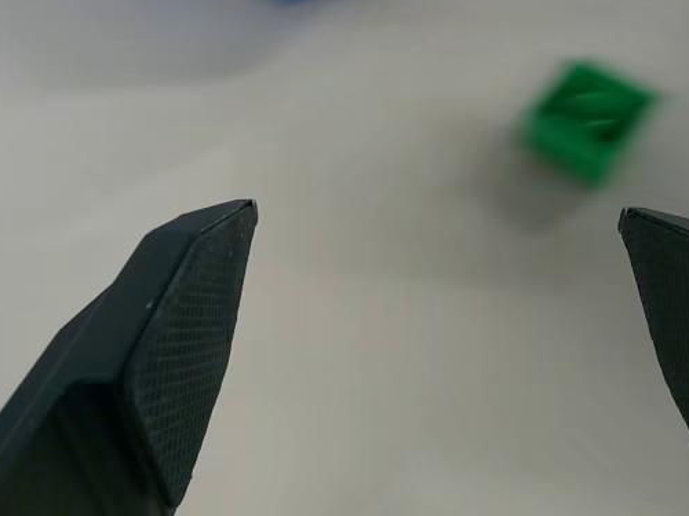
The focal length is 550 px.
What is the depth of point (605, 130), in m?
0.17
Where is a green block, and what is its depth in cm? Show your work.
Position in the image: (582, 124)
Opposite edges: (557, 164), (614, 71)
Span in pixels = sqrt((614 - 557)^2 + (164 - 71)^2) = 109 px
Actual span: about 3.7 cm
Distance from the camera = focal length * actual span / span in pixels = 550 * 3.7 / 109 = 18.7 cm
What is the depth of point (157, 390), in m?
0.06
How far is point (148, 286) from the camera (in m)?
0.07
